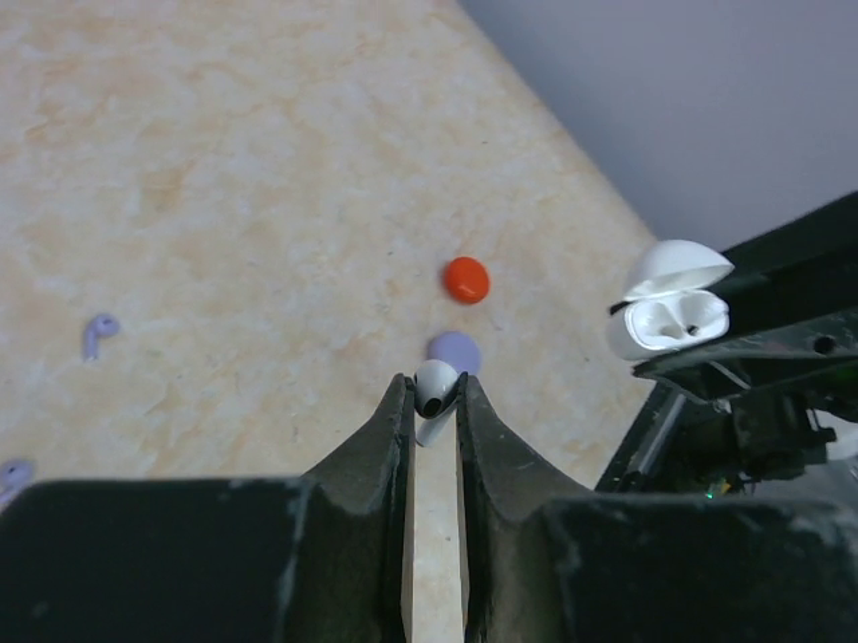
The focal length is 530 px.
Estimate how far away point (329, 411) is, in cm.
41.4
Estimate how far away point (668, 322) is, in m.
0.201
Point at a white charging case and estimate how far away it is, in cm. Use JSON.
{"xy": [668, 315], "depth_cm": 20.1}
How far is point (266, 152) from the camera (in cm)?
48.4
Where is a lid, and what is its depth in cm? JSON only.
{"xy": [675, 267], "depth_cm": 19.3}
